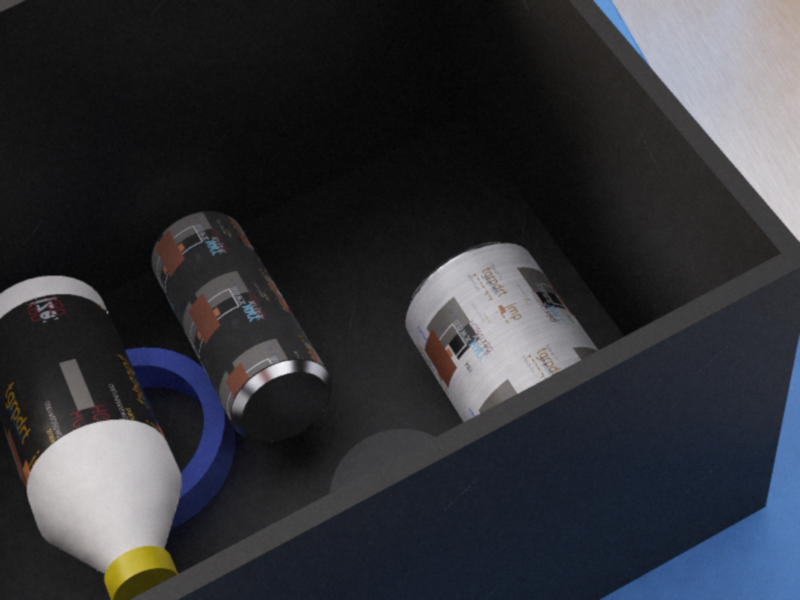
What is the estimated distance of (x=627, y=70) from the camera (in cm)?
56.9

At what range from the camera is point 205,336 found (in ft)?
2.352

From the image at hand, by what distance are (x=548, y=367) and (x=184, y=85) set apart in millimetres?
231

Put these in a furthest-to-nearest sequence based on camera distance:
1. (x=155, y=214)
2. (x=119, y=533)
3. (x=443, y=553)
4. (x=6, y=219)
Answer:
(x=155, y=214)
(x=6, y=219)
(x=119, y=533)
(x=443, y=553)

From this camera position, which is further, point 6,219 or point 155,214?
point 155,214

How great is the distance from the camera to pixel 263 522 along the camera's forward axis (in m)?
0.725

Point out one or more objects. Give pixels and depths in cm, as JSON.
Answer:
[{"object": "bottle", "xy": [85, 434], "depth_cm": 63.9}]

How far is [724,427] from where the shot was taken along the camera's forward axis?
0.593 m

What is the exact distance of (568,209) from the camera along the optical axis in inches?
28.99

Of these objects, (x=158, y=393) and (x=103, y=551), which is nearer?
(x=103, y=551)

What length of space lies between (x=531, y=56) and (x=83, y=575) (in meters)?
0.340

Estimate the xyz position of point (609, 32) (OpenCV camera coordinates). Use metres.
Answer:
(0.085, -0.108, 0.580)

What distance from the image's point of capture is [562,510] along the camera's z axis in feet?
1.894

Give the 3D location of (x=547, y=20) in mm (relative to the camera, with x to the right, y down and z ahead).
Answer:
(64, -122, 628)

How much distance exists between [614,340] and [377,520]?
0.927ft

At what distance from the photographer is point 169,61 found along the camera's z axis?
70.3 centimetres

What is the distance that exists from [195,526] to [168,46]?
0.240 m

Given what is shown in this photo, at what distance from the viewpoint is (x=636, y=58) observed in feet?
1.872
